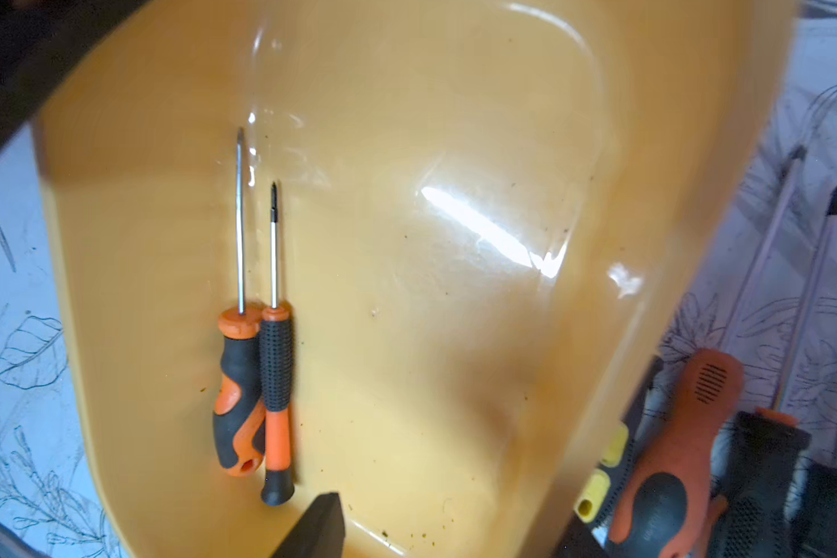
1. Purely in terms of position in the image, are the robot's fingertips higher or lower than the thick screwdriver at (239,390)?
In the image, the robot's fingertips appear lower than the thick screwdriver at (239,390).
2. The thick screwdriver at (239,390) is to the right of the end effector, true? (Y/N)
N
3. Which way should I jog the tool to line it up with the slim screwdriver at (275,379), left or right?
The slim screwdriver at (275,379)? left.
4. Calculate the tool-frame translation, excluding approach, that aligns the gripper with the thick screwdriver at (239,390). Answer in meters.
Move the gripper 0.089 meters left and 0.022 meters down.
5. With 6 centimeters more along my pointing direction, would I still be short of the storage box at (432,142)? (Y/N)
Y
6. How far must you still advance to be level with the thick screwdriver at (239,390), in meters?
Roughly 0.072 meters.
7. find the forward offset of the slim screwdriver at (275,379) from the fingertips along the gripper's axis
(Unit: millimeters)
Approximately 75 millimeters.
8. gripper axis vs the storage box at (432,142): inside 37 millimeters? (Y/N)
N
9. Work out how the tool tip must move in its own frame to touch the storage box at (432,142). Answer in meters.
The fingertips will meet the storage box at (432,142) after a gripper-frame move of 0.003 meters left, 0.074 meters up and 0.077 meters forward.
